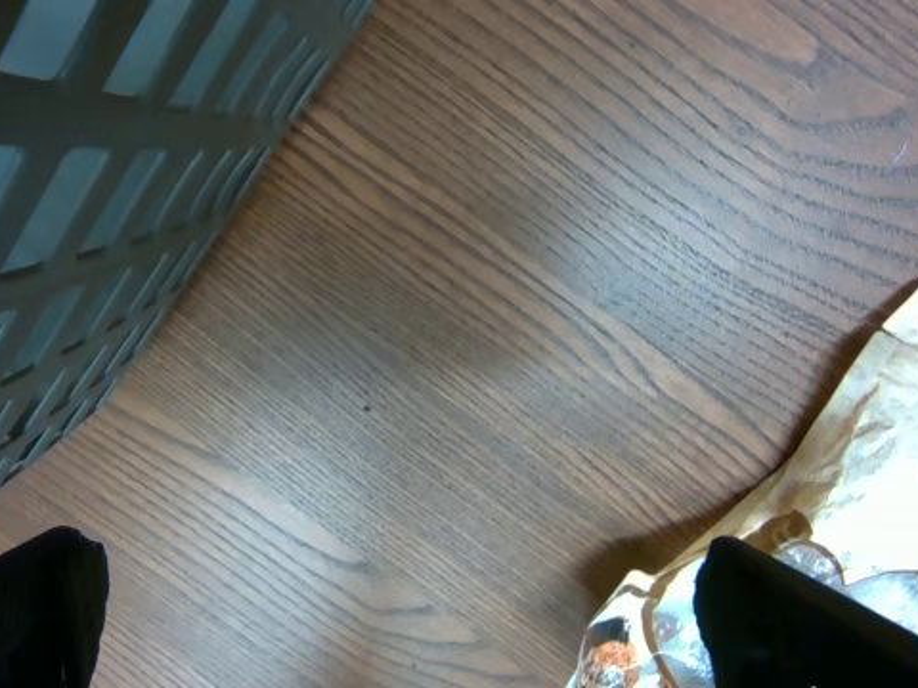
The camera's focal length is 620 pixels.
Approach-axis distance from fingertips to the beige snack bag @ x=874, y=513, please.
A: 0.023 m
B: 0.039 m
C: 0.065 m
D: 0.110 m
D
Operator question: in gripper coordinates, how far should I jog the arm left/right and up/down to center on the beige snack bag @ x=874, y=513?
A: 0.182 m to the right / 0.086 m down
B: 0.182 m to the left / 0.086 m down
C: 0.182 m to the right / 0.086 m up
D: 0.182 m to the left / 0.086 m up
A
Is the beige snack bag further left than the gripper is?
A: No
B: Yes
A
